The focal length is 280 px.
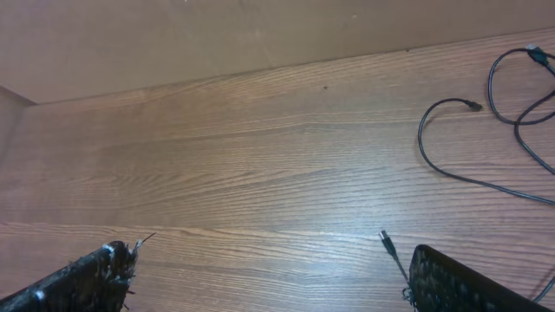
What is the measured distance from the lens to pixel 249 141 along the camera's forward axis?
24.68 inches

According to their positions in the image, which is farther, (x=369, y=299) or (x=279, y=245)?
(x=279, y=245)

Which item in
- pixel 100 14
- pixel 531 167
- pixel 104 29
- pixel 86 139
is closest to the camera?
pixel 531 167

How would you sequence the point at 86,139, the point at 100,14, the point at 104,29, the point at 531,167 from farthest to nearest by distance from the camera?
the point at 86,139, the point at 104,29, the point at 100,14, the point at 531,167

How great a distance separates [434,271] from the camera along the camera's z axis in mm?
80

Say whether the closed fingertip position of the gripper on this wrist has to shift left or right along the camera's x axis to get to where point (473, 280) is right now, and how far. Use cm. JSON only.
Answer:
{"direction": "right", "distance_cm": 4.8}

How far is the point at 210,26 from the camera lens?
56.9 cm

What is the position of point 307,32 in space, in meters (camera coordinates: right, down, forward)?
(0.065, -0.247, 0.567)

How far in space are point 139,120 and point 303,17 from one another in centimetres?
50.2

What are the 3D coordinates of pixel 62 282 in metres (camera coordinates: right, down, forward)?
(-0.050, 0.030, 0.066)

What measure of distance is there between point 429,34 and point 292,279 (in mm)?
537

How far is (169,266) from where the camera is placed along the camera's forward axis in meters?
0.583

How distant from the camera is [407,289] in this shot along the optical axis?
441 millimetres

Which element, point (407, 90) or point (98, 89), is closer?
point (407, 90)

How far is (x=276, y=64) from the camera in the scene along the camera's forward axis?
0.664m

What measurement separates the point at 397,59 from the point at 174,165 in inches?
21.64

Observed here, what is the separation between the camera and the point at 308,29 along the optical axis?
56.0cm

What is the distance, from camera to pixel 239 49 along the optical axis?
62.6cm

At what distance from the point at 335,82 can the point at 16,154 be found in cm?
98.0

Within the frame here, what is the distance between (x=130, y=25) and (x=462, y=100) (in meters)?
0.671

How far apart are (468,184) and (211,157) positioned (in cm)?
50.5

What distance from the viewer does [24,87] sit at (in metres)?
0.829

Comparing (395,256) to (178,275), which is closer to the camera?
(395,256)

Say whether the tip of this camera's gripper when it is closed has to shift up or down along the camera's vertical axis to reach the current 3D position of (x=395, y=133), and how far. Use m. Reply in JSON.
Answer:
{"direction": "up", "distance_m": 0.074}

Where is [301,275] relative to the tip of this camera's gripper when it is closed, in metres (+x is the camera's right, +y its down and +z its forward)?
(0.047, 0.180, 0.405)

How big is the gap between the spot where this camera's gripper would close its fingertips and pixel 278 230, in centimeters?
45.9

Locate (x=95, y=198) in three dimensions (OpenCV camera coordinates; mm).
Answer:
(-454, 110, 707)
